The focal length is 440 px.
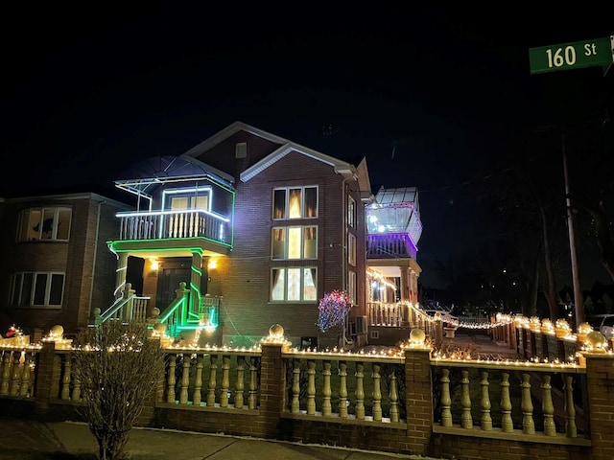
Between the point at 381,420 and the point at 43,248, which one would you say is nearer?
the point at 381,420

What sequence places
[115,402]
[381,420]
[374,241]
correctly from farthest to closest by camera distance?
[374,241], [381,420], [115,402]

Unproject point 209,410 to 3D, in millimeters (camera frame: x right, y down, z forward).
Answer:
(-1434, 2663, 6500)

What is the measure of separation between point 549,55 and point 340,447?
5954mm

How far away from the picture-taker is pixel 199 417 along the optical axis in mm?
6539

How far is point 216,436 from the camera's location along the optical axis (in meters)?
6.28

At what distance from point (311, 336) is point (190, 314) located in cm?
456

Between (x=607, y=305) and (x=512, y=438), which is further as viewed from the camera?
(x=607, y=305)

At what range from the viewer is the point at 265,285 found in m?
17.8

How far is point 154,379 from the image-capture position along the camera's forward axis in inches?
210

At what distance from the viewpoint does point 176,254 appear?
18312 millimetres

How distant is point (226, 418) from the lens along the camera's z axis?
6.40 meters

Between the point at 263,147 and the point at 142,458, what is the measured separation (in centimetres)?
1539

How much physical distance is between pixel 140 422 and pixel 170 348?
116 centimetres

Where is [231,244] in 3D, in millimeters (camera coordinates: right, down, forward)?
(-3148, 622, 18453)

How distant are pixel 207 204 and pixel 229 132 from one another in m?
3.64

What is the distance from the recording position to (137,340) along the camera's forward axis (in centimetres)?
521

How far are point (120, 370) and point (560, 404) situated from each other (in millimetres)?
8035

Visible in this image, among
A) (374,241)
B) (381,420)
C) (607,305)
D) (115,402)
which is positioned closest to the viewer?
(115,402)

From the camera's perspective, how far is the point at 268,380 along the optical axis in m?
6.30

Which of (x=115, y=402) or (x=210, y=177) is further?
(x=210, y=177)

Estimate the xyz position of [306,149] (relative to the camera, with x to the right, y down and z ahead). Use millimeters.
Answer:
(-20, -3309, 18234)

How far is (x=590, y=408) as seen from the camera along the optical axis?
16.4 feet
